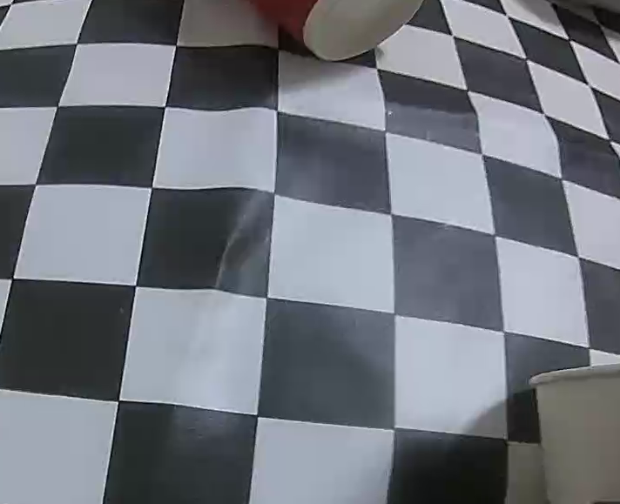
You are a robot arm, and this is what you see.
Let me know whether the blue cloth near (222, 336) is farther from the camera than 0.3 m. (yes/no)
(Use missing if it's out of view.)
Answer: missing
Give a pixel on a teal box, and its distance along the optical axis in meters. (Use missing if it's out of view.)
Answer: missing
camera to the black-and-white checkered cloth near (129, 286) distance pls
Report lengths in meters. (Use missing if it's out of view.)
Answer: The depth is 0.172 m.
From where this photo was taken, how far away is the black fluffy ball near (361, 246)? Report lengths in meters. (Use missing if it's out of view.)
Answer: missing
